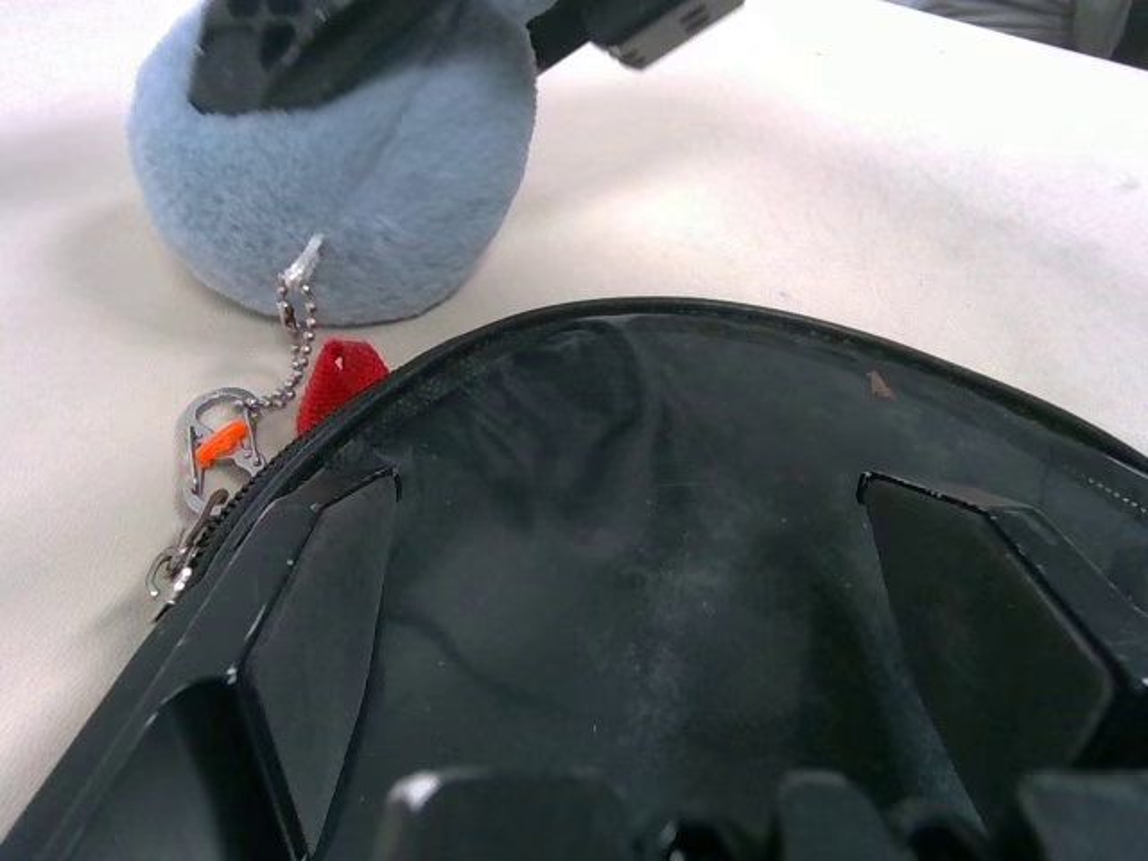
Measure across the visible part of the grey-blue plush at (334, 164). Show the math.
Physical size ≈ 8.3 cm
Edges: (135, 172), (525, 158)
Size in the image = √((525 - 135)² + (172 - 158)²) = 390 px
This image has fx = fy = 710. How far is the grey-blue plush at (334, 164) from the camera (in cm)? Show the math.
Distance from the camera = focal length · physical size / size in the image = 710 · 8.3 / 390 = 15.1 cm
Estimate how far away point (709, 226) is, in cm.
22.1
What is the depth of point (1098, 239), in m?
0.233
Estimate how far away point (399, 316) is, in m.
0.169
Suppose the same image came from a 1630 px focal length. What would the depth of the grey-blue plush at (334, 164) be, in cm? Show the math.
Distance from the camera = focal length · physical size / size in the image = 1630 · 8.3 / 390 = 34.7 cm
